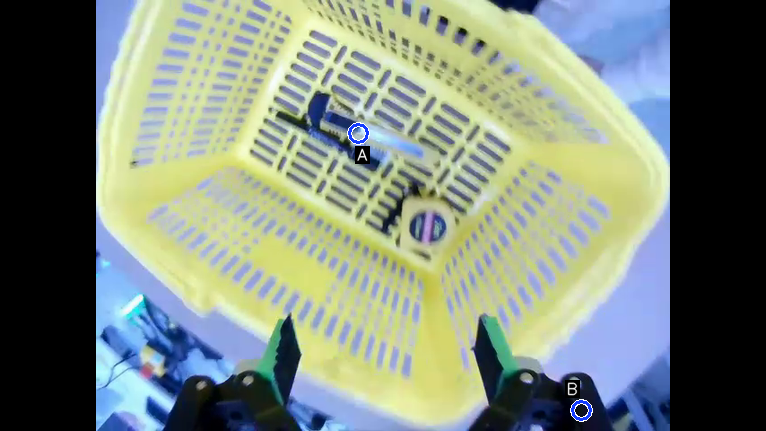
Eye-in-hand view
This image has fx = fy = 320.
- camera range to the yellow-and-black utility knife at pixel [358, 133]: 327 mm
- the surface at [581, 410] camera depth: 71 mm
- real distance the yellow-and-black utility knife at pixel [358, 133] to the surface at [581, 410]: 306 mm
